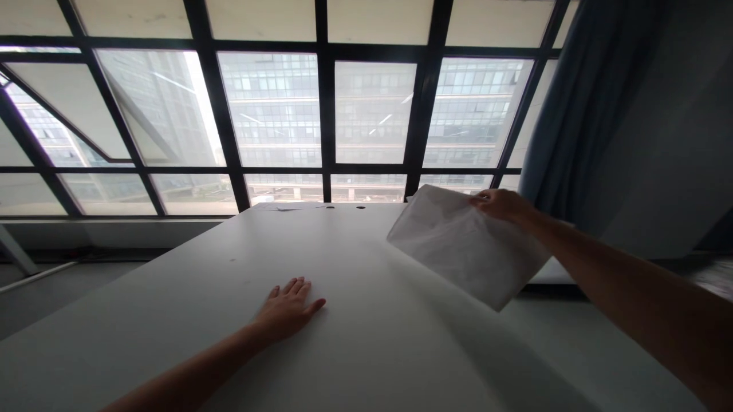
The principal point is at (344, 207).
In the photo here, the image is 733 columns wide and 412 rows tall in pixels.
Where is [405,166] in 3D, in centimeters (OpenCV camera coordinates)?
(56.3, -50.6, 169.9)

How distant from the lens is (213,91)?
4.646ft

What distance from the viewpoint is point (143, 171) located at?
5.705 feet

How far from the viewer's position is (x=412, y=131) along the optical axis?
158.6 cm

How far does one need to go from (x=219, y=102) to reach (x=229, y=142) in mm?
392

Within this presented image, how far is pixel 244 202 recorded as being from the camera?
6.252 feet

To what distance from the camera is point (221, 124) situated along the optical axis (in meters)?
1.54

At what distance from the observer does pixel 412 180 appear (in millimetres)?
1755

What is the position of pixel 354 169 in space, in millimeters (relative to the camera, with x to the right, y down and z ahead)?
(92, -472, 1681)

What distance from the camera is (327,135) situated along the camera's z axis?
1.53 meters

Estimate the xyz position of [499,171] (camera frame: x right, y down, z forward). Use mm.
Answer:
(1606, -500, 1908)

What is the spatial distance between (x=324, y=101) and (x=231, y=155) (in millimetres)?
993

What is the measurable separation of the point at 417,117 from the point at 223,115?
161.2 cm

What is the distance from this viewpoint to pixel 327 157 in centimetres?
164.4

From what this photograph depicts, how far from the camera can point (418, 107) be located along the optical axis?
4.976 feet
